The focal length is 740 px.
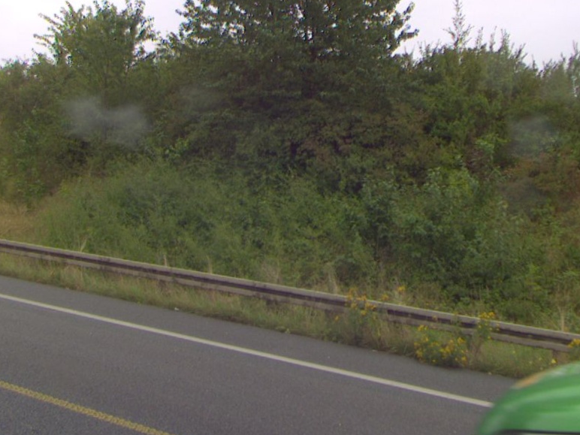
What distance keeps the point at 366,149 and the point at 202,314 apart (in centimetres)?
862

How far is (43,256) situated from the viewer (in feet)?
56.2

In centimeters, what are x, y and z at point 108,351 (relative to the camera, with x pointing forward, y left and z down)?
(871, 217, 154)

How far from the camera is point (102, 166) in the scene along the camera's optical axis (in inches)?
1035

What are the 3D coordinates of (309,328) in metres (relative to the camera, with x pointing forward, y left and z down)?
(13.33, -0.35, 1.93)

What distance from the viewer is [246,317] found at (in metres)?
13.7

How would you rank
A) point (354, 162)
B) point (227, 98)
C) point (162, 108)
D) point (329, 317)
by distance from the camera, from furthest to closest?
point (162, 108) → point (227, 98) → point (354, 162) → point (329, 317)

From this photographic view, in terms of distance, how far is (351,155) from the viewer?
20714 mm

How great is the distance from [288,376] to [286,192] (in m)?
13.0

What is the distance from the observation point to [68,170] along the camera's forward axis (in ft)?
87.5

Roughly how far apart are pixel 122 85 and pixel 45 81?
2.99m

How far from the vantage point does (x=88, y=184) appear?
21827mm

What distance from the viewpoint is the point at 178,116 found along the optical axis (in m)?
24.1

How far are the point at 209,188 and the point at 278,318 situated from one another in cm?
721

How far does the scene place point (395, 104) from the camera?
69.3ft

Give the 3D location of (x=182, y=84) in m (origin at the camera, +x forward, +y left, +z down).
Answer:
(28.12, 4.06, -4.83)

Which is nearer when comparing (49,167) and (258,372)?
(258,372)

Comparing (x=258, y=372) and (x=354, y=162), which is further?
(x=354, y=162)

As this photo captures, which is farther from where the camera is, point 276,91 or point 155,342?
point 276,91

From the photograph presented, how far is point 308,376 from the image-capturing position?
9.01 metres

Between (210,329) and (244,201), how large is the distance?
977 centimetres

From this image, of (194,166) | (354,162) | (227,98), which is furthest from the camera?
(227,98)

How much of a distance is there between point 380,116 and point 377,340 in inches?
395
